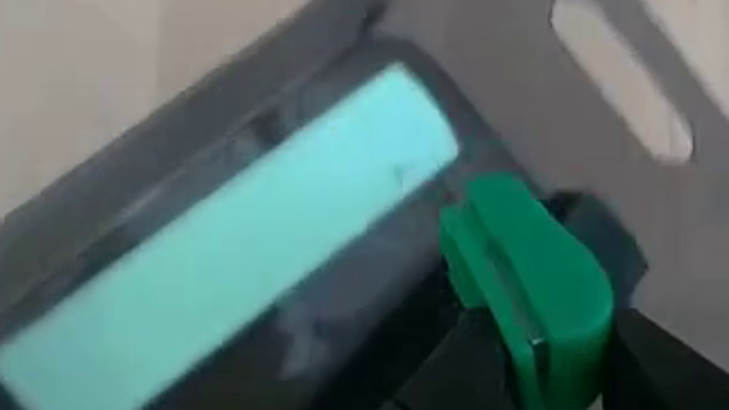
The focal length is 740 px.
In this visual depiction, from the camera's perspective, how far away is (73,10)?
0.220 metres

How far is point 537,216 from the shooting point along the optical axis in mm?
106

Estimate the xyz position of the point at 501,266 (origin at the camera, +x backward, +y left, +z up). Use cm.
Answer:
(-10.2, -2.0, -0.9)

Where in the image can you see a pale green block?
(216,266)

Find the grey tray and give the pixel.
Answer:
(669, 198)

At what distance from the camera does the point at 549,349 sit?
89mm

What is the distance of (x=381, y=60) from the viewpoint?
0.799ft

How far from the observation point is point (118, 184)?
0.704ft

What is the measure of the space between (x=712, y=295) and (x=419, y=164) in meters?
0.089

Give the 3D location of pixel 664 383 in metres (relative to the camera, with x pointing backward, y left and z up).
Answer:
(-0.074, -0.032, -0.019)

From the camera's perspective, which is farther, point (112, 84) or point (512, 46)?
point (512, 46)

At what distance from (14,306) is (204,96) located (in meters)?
0.076

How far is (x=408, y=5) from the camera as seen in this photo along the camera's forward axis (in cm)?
25.1

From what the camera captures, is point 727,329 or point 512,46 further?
point 512,46

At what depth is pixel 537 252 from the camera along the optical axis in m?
0.100

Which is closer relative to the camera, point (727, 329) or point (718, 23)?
point (727, 329)

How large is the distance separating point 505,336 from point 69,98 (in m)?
0.162

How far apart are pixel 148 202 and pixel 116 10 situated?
0.057 metres

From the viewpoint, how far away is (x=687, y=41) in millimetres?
288
